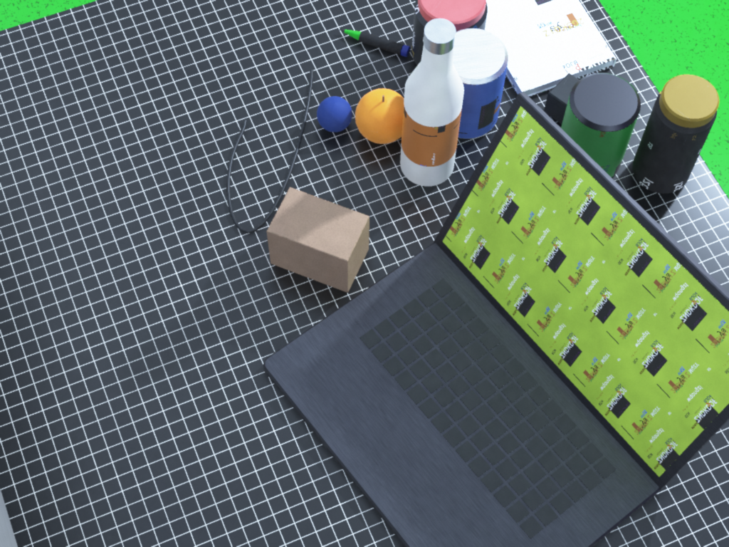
Seen from the camera, pixel (642,45) lies at a depth of 2.30 meters.
The distance between the lens and the can at (602,117) is 1.26 meters.
The estimated depth of the ball at (334,114) from the camera is 1.35 meters.
Of pixel (248,10) and the box at (318,239), the one farther from the camera is pixel (248,10).
The can at (602,117) lies at a distance from the box at (318,239) of about 0.32 meters.
The depth of pixel (403,297) is 1.27 meters.
The picture puts pixel (611,419) at a depth of 1.20 meters.
